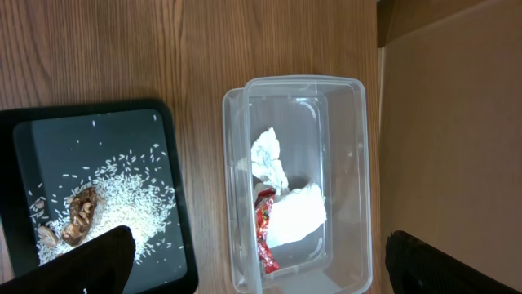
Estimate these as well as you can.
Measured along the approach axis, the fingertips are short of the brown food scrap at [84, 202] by 0.19 metres.
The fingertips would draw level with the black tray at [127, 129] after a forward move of 0.26 metres.
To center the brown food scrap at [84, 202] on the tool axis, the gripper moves 0.22 metres to the left and 0.13 metres down.
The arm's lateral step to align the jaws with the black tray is 0.18 metres to the left.
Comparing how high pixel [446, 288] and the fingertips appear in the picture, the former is lower.
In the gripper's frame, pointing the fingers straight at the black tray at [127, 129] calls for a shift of 0.18 metres to the left and 0.06 metres down.
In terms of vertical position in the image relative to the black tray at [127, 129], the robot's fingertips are further down.
